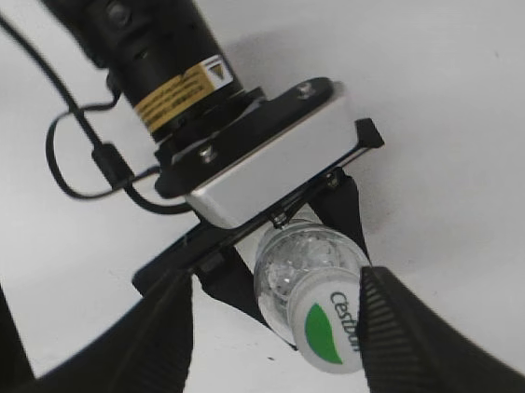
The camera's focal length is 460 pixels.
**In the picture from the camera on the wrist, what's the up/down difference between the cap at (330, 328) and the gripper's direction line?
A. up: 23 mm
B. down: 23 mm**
B

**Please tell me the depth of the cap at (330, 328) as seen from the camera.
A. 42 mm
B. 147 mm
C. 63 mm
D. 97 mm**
B

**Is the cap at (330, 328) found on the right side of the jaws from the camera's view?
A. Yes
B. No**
A

